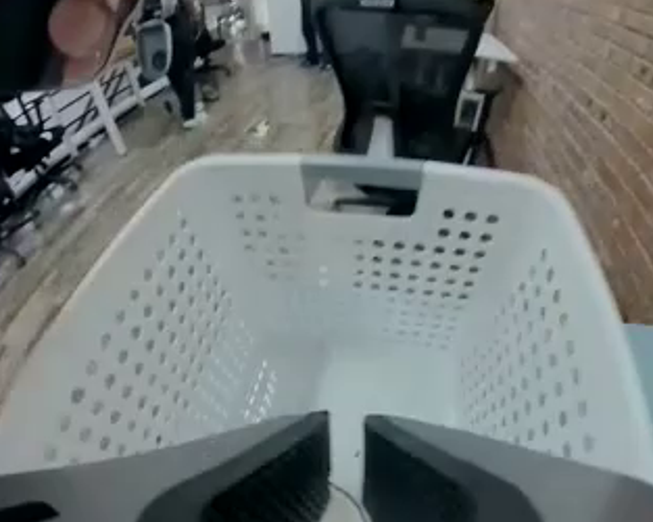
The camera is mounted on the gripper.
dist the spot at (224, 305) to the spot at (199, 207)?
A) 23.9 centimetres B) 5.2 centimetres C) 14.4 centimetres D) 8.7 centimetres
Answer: D) 8.7 centimetres
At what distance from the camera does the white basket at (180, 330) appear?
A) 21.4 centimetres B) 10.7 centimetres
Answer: A) 21.4 centimetres
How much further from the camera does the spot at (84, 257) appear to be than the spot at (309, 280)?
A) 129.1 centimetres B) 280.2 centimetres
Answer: A) 129.1 centimetres
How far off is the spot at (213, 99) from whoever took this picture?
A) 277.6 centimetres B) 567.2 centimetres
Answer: A) 277.6 centimetres
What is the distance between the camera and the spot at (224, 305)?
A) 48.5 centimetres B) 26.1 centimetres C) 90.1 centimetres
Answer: B) 26.1 centimetres
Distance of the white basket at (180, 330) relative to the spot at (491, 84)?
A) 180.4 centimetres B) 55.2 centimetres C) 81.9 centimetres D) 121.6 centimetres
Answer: D) 121.6 centimetres
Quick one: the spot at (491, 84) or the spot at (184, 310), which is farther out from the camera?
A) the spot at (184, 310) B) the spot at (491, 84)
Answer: B) the spot at (491, 84)
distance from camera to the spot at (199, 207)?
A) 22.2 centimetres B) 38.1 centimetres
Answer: A) 22.2 centimetres
